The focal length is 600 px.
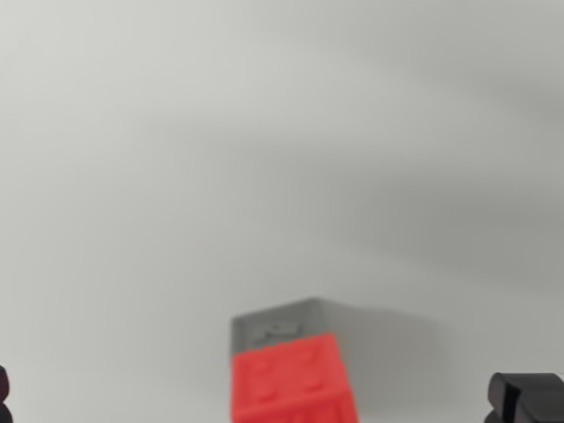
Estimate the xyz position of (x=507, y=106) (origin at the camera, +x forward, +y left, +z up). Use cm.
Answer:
(33.9, -12.4, 5.8)

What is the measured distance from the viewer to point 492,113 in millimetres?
340

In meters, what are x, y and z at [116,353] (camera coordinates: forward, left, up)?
(0.364, 0.101, -0.087)

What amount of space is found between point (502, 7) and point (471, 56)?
0.092 feet

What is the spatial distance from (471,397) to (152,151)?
0.819 ft

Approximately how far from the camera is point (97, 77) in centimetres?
32.3

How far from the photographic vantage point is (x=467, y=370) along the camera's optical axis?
37.9 centimetres

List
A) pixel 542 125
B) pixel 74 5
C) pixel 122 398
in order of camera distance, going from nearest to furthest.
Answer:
1. pixel 74 5
2. pixel 542 125
3. pixel 122 398

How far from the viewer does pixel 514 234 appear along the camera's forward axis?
1.176 feet

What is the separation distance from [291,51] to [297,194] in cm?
7.8

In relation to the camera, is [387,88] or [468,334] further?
[468,334]

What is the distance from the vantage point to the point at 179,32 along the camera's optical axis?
319 mm

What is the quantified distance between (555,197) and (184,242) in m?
0.215

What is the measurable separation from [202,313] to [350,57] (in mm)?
170

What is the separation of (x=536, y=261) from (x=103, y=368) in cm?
26.9

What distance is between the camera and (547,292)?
369 millimetres

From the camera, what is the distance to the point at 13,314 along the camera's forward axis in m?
0.354

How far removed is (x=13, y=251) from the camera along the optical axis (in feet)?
1.130

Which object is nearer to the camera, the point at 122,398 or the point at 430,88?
the point at 430,88

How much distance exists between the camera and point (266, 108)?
332 mm

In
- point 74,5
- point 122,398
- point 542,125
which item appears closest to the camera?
point 74,5

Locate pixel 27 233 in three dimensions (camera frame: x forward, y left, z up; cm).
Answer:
(34.2, 14.6, -1.3)

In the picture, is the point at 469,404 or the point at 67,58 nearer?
the point at 67,58
